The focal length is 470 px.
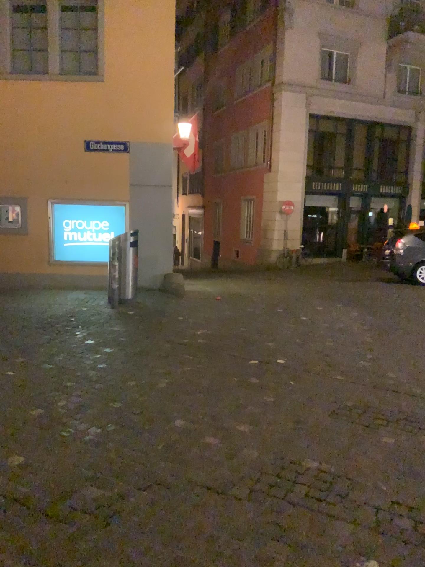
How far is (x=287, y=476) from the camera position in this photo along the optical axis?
2707mm

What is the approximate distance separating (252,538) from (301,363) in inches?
105

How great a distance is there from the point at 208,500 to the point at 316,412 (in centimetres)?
139

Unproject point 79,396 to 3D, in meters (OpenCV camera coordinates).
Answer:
(-1.08, 0.98, 3.85)

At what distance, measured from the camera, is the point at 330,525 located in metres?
2.29

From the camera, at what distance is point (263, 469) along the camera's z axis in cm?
278

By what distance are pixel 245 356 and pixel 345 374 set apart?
41.5 inches

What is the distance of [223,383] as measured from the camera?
166 inches

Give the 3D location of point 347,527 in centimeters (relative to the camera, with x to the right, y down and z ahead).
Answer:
(66, 121, 227)

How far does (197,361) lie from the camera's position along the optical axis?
15.9 ft

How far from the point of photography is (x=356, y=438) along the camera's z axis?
10.4 ft

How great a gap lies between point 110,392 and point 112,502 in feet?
5.10

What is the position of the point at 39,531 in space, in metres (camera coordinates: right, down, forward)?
(-0.82, 1.21, 2.23)

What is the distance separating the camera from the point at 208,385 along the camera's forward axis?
13.6 ft

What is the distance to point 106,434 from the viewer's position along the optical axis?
3.21 meters

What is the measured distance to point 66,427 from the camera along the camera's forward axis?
3.29m
